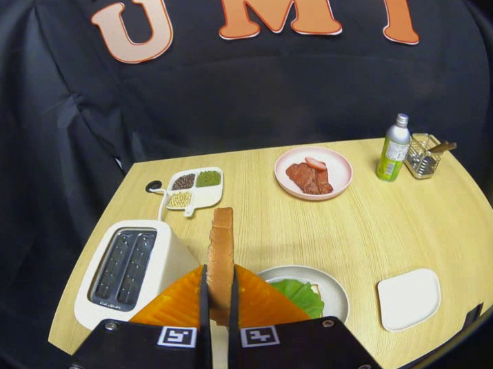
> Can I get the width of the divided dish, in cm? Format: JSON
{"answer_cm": 14.5}
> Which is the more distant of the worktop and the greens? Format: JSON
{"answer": "worktop"}
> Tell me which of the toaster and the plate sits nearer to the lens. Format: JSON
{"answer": "toaster"}
